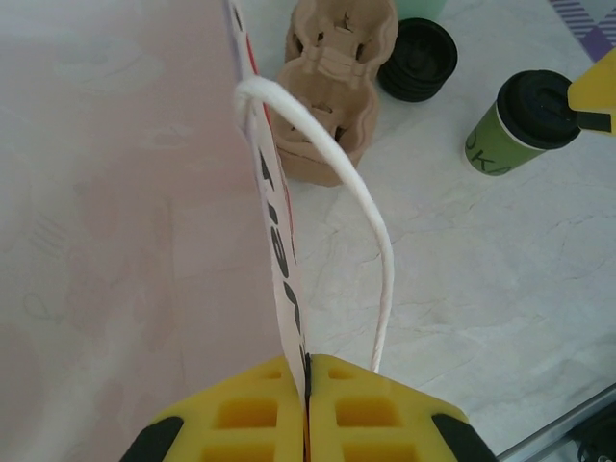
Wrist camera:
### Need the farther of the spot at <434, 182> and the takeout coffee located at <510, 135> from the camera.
the spot at <434, 182>

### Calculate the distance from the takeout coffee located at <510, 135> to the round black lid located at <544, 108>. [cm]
4cm

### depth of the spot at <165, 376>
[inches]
15in

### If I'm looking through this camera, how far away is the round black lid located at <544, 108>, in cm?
37cm

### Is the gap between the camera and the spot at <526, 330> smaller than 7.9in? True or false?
false

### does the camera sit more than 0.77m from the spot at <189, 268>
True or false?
false

